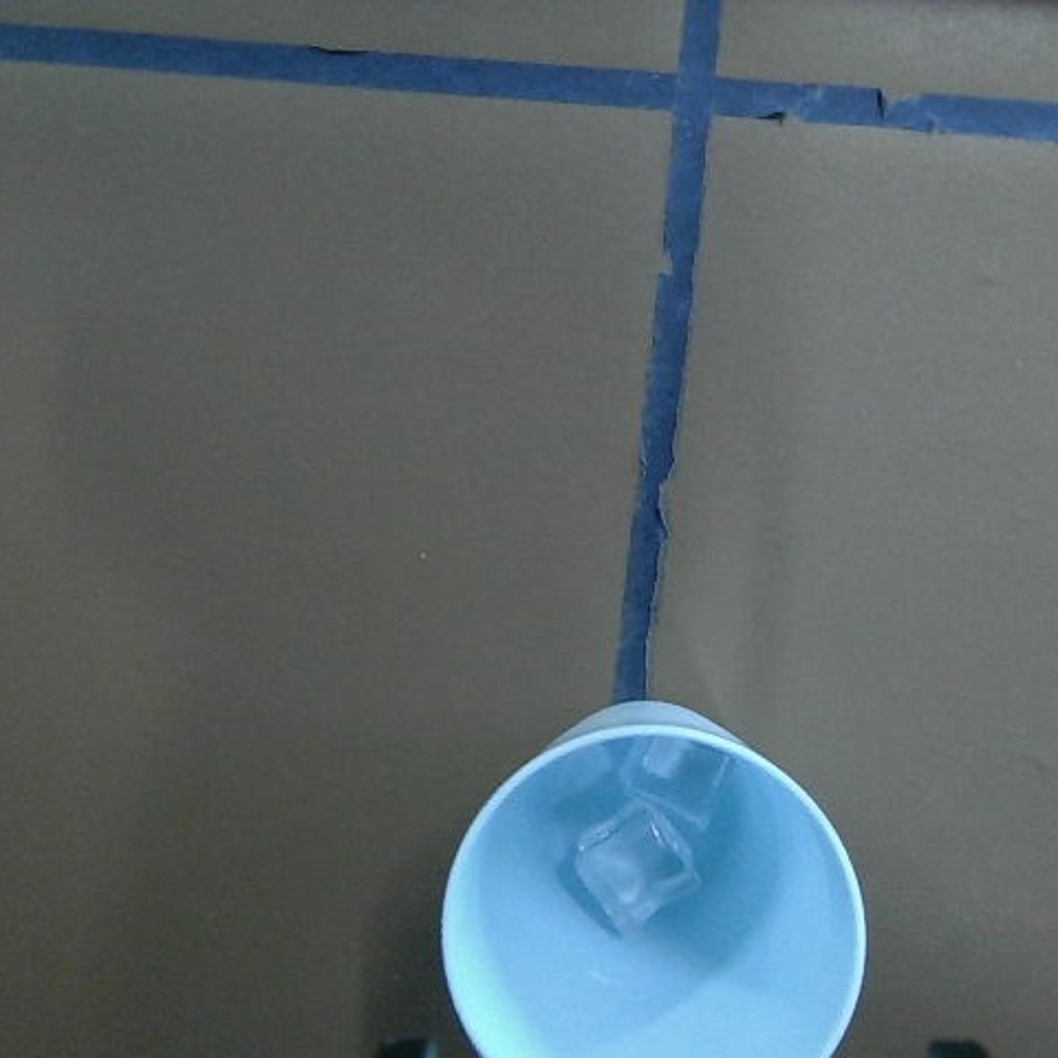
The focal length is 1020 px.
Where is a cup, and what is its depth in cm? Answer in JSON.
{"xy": [748, 968], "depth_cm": 22.4}
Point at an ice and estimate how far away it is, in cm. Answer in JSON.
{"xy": [635, 865], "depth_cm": 25.7}
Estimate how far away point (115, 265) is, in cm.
27.0
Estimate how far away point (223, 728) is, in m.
0.270
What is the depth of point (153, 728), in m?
0.271
